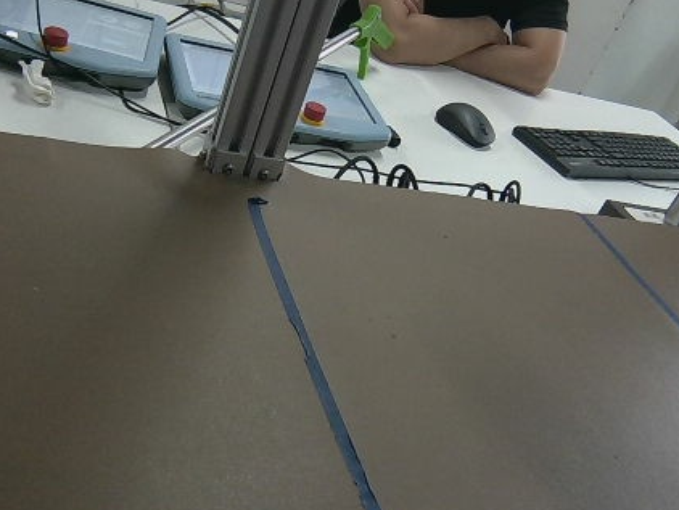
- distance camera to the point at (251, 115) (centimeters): 60.1
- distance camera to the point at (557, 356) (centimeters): 59.5
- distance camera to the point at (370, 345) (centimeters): 52.4
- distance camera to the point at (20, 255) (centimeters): 47.1
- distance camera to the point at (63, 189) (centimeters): 54.2
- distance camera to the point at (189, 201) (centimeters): 58.6
